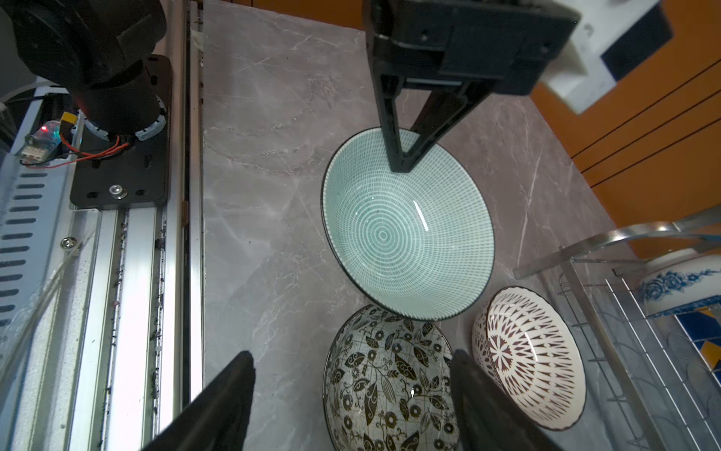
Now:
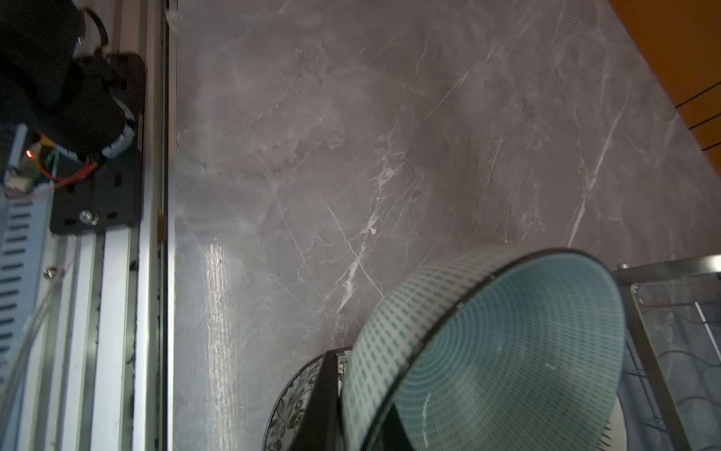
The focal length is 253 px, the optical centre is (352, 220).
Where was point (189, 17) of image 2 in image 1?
[212, 38]
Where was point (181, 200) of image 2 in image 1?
[210, 186]
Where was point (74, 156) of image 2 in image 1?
[104, 134]
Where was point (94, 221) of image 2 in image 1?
[123, 195]
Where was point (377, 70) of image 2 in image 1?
[373, 104]
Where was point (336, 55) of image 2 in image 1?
[341, 88]
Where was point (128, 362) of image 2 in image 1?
[152, 339]
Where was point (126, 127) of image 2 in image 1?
[160, 116]
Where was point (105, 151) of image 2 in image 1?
[138, 134]
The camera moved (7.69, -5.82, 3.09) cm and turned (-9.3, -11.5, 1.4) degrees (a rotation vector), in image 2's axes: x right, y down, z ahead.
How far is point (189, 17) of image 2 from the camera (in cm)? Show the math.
In image 1: (212, 38)
Lens distortion: small, but non-square pixels can throw off triangulation
Estimated depth ≈ 33.4 cm
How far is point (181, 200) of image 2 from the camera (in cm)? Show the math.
In image 1: (210, 186)
Lens distortion: small
Corrected for the turn = (210, 186) rotated by (9.3, 11.5, -1.4) degrees = (266, 150)
Parallax in x = 266 - 181 = 85 px
Pixels from centre = 266 - 352 = -86 px
Depth = (focal length · move right - pixels from centre · move ahead) / parallax = (253 · 7.69 - (-86) · 3.09) / 85 = (1945.57 - (-265.74)) / 85 = 2211.31 / 85 = 26.0 cm
